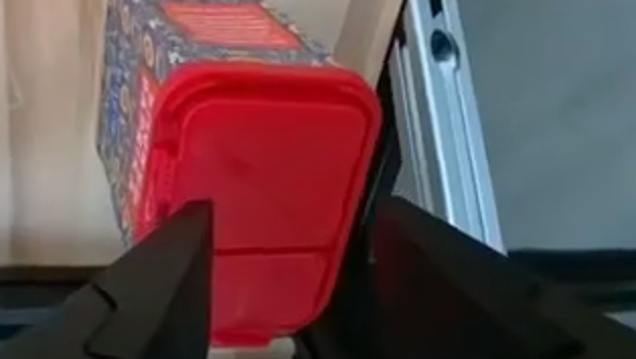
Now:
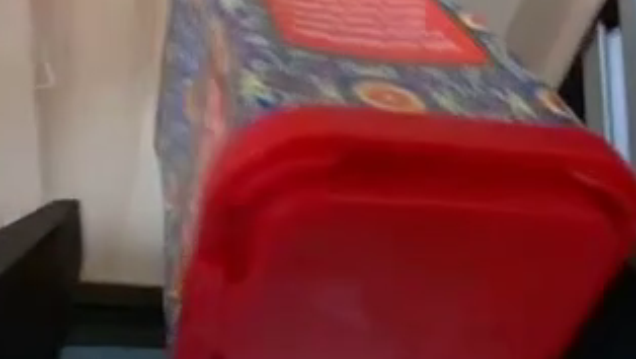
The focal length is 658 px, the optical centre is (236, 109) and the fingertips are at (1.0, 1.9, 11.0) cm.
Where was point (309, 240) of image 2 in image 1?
[211, 128]
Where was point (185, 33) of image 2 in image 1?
[118, 57]
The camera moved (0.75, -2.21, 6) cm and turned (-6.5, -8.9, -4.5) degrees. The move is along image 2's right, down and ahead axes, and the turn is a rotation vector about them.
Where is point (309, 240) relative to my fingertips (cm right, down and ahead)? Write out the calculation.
In image 1: (211, 128)
Lens distortion: small
Without the rotation = (211, 128) rotated by (6.5, 8.9, 4.5) degrees = (315, 55)
Shift in y = 55 - 240 = -185 px
Pixels from centre = 55 - 109 = -54 px
Depth = (focal length * move down - pixels from centre * move ahead) / shift = (658 * (-2.21) - (-54) * 6) / (-185) = (-1454.18 - (-324)) / (-185) = -1130.18 / (-185) = 6.1 cm
Right of the camera = (x - centre x) * depth / focal length = (309 - 236) * 6.1 / 658 = 0.7 cm
Down from the camera = (y - centre y) * depth / focal length = (240 - 109) * 6.1 / 658 = 1.2 cm
From the fingertips = (right, down, depth) - fingertips = (0.7, 1.2, 6.1) - (1.0, 1.9, 11.0) = (-0.3, -0.7, -4.9) cm
Would closing now pinch that exact spot? no
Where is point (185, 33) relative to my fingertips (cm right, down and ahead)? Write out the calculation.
In image 1: (118, 57)
Lens distortion: small
Without the rotation = (118, 57) rotated by (6.5, 8.9, 4.5) degrees = (228, -23)
Shift in y = -23 - 33 = -56 px
Pixels from centre = -23 - 109 = -132 px
Depth = (focal length * move down - pixels from centre * move ahead) / shift = (658 * (-2.21) - (-132) * 6) / (-56) = (-1454.18 - (-792)) / (-56) = -662.18 / (-56) = 11.8 cm
Right of the camera = (x - centre x) * depth / focal length = (185 - 236) * 11.8 / 658 = -0.9 cm
Down from the camera = (y - centre y) * depth / focal length = (33 - 109) * 11.8 / 658 = -1.4 cm
From the fingertips = (right, down, depth) - fingertips = (-0.9, -1.4, 11.8) - (1.0, 1.9, 11.0) = (-1.9, -3.3, 0.8) cm
Would closing now pinch that exact spot? no
